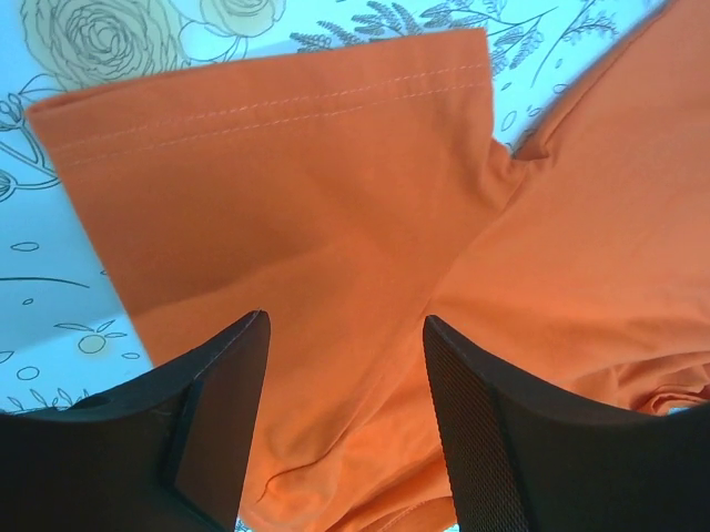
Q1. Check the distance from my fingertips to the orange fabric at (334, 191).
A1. roughly 0.052 m

